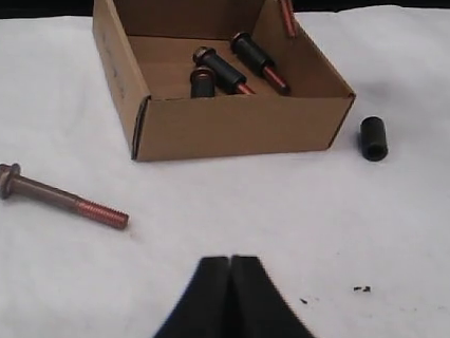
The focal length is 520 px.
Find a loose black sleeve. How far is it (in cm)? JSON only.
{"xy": [373, 137], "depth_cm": 38.9}
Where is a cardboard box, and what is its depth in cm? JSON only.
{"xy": [244, 127], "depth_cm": 33.8}
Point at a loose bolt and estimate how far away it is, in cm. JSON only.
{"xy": [53, 193], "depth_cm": 28.3}
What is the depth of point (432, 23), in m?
0.617
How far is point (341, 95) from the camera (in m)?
0.362
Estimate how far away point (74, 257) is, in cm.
26.9
